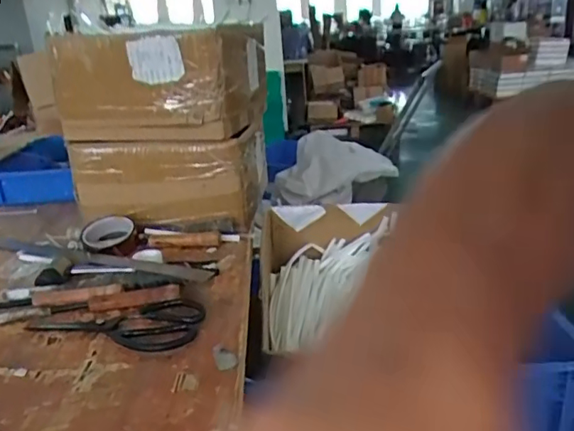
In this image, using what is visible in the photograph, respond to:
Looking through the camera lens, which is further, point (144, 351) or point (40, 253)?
point (40, 253)

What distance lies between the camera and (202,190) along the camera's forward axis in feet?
3.529

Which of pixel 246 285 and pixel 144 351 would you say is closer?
pixel 144 351

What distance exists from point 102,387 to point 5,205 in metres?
0.951

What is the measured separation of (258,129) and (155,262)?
0.530 m

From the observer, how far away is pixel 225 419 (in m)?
0.522

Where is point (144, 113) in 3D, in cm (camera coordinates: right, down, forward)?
(-27.6, -19.7, 104.5)

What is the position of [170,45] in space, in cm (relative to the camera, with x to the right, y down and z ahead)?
(-20.7, -30.3, 96.1)

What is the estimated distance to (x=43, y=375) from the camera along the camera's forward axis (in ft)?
2.043

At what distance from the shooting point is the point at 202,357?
2.073 ft

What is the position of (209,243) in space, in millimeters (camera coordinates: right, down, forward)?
(-141, 51, 987)

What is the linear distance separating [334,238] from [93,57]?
0.576 m

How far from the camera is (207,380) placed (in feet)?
1.933

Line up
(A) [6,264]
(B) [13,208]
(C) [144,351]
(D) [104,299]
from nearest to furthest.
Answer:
(C) [144,351], (D) [104,299], (A) [6,264], (B) [13,208]

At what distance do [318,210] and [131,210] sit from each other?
386 mm

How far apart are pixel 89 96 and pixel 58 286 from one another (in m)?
0.406

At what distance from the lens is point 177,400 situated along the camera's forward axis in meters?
0.557

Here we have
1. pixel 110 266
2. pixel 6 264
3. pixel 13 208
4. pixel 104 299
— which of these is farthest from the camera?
pixel 13 208

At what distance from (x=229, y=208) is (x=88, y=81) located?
36.0 cm

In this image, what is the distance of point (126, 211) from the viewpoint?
3.641 ft

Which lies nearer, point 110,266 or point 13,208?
point 110,266

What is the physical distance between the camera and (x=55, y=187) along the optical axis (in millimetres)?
1349

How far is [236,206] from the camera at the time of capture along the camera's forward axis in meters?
1.089
